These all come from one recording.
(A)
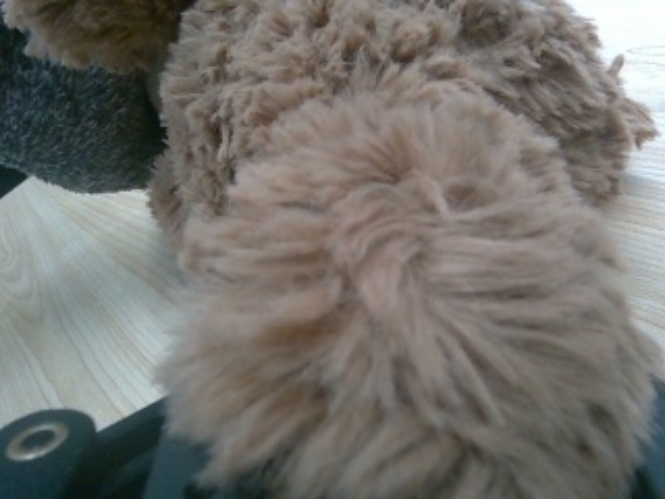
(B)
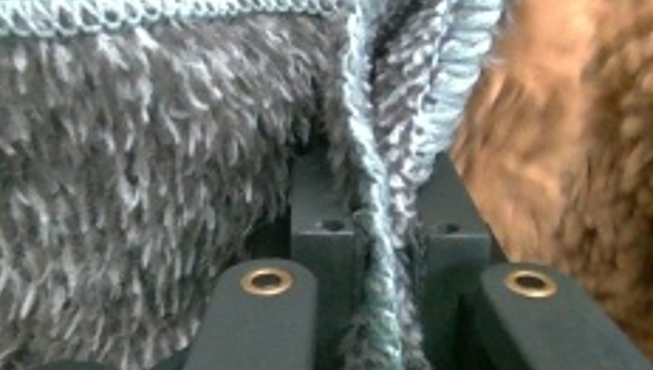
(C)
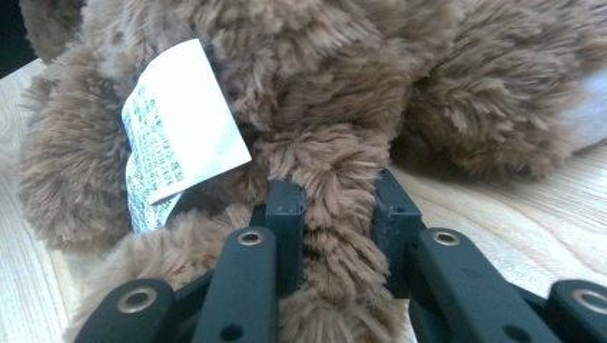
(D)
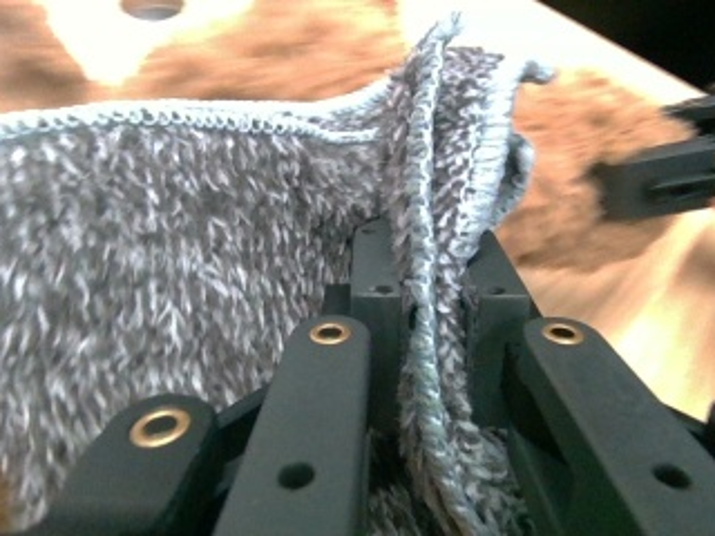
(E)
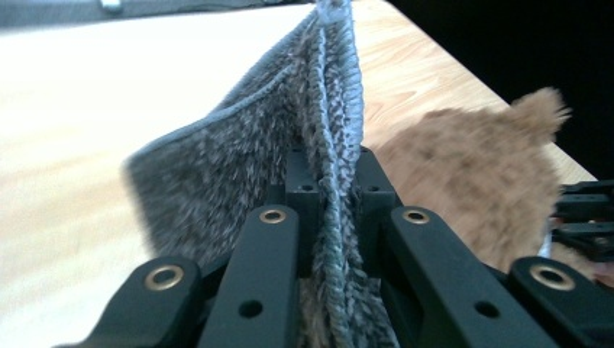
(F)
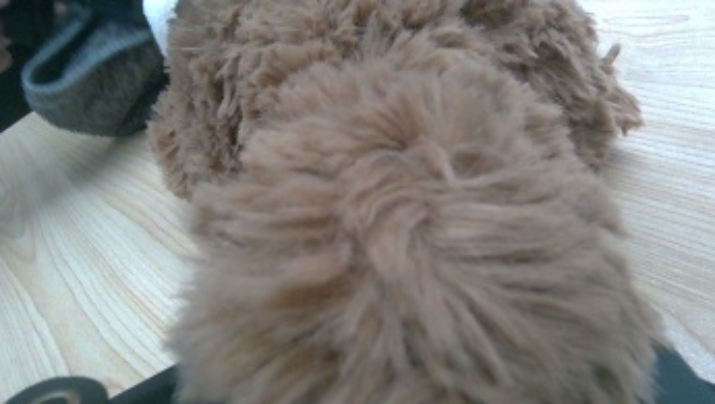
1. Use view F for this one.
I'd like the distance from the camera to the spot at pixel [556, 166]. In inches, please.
It's 2.9 inches away.
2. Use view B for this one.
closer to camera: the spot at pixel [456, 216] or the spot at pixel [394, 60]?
The spot at pixel [456, 216], I think.
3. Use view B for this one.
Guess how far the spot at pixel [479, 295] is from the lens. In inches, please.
Estimated at 3.2 inches.
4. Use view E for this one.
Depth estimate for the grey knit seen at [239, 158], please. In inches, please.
The depth is 5.7 inches.
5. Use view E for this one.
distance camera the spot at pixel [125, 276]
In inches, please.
Approximately 8.2 inches.
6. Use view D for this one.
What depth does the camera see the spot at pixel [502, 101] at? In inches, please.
Somewhere near 4.0 inches.
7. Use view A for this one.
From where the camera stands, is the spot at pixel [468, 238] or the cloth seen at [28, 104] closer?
The spot at pixel [468, 238] is nearer.
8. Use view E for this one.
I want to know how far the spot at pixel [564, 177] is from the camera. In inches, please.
Roughly 16.2 inches.
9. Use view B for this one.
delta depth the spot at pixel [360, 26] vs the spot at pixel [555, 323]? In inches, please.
The spot at pixel [360, 26] is farther by 1.6 inches.
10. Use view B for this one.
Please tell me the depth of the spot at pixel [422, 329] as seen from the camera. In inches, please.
I'd say 3.6 inches.
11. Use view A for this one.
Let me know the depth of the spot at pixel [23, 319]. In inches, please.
The spot at pixel [23, 319] sits about 11.5 inches away.
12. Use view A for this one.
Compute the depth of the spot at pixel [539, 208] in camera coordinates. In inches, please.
2.7 inches or so.
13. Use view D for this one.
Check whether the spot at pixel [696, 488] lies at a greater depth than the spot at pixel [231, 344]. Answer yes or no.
No.
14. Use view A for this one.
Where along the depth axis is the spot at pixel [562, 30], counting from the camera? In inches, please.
Estimated at 4.6 inches.
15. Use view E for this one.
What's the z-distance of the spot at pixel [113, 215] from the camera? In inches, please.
9.0 inches from the camera.
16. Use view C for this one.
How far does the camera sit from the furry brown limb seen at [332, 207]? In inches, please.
Roughly 3.1 inches.
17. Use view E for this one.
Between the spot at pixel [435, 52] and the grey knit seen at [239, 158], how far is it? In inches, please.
About 19.0 inches, straight-line.
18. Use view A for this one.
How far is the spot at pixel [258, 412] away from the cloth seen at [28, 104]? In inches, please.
The distance is about 7.2 inches.
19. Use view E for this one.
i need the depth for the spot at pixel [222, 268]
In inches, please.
It's roughly 2.8 inches from the lens.
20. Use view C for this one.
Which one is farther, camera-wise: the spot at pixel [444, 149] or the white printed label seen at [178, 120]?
The spot at pixel [444, 149] is deeper.
